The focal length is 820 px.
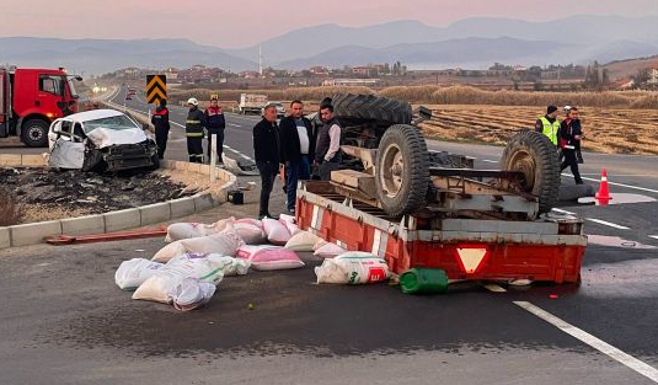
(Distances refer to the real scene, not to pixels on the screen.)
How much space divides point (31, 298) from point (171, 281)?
1.31 metres

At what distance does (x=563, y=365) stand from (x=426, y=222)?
7.78 ft

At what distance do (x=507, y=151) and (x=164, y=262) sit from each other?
393 cm

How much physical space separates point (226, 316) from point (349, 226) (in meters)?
2.52

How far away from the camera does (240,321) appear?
21.2ft

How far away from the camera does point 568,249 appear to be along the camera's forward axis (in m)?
7.74

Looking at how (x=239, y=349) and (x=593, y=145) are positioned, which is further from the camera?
(x=593, y=145)

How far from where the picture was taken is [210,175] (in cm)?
1654

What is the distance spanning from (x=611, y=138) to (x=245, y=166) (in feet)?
67.2

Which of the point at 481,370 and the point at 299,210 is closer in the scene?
the point at 481,370

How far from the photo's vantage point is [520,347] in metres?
5.85

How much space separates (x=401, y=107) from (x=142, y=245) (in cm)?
391

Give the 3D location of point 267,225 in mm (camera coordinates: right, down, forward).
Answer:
(-759, 410, 10081)

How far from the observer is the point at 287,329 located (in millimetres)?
6269

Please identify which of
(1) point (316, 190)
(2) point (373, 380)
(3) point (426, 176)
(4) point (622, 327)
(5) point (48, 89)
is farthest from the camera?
(5) point (48, 89)

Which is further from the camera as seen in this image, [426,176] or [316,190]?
[316,190]

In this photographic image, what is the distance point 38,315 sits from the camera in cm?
668

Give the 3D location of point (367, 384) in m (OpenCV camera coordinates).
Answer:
(0.23, 1.18, 5.03)

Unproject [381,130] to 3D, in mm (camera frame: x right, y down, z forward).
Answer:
(741, -862, 11479)

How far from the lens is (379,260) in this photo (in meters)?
7.79

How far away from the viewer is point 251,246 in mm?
8805

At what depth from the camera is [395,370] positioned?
530 cm

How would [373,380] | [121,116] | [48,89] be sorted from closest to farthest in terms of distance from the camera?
1. [373,380]
2. [121,116]
3. [48,89]
